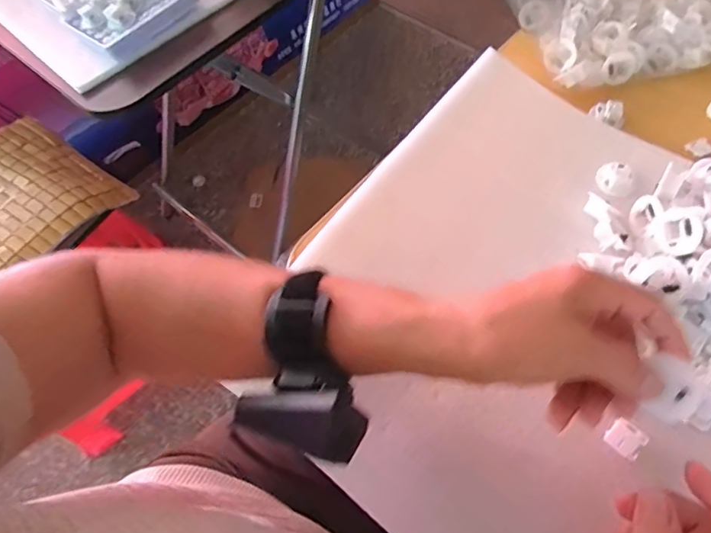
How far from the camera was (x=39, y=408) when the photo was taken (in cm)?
31.2

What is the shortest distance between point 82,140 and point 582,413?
1293 mm

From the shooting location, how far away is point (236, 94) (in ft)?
4.977

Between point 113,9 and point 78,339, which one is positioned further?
point 113,9

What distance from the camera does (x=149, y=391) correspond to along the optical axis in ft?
3.919

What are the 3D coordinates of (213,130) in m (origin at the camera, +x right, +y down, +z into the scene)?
(-0.392, -0.392, 1.485)

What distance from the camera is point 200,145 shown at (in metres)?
1.462

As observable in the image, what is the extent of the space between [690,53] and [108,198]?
82.6cm

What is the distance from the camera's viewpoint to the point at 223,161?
1.413 meters

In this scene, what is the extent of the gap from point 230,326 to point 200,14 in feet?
1.617

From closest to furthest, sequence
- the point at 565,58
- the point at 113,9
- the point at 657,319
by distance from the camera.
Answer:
the point at 657,319, the point at 565,58, the point at 113,9

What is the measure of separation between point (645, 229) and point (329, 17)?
4.566 ft

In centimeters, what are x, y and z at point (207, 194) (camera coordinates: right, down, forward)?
(-38.1, -20.0, 141.5)

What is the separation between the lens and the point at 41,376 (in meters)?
0.305

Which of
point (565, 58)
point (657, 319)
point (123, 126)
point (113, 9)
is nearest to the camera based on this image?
point (657, 319)

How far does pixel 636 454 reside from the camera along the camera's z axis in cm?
31.7

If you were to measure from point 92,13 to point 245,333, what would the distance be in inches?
19.76

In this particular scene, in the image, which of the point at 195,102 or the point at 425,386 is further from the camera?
the point at 195,102

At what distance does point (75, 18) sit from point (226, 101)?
0.890m

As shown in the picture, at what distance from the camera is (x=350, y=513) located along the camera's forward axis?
1.846 feet

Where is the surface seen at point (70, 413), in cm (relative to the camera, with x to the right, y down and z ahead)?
(-15.7, 7.9, 32.6)

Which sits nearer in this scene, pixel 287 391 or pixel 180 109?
pixel 287 391

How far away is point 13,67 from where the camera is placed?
1058 millimetres
